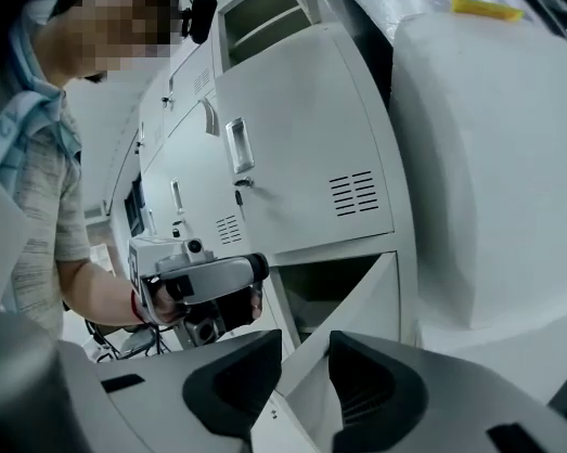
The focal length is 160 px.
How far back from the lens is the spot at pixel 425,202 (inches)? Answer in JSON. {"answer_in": 8.8}
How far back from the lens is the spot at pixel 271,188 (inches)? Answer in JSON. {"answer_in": 11.2}
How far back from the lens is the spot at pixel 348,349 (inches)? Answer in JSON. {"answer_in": 2.5}
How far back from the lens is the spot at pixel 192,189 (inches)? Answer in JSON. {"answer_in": 17.2}
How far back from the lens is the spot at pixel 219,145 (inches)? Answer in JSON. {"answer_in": 14.4}
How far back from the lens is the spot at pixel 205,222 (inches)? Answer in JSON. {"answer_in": 16.7}
